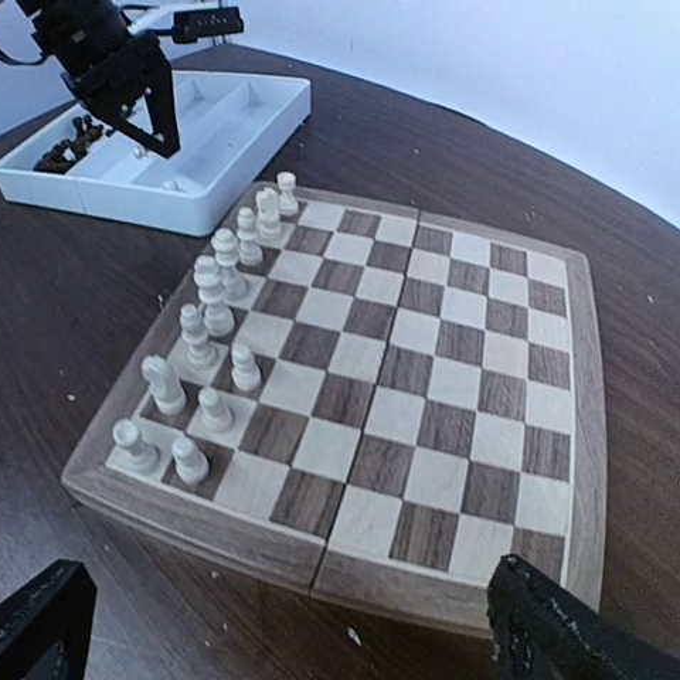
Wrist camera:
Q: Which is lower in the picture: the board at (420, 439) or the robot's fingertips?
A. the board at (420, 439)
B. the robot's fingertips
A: B
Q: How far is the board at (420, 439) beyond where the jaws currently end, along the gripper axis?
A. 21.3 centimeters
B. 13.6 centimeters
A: B
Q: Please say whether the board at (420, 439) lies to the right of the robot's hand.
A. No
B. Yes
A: B
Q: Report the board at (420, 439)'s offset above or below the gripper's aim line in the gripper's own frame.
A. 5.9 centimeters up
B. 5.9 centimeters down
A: B
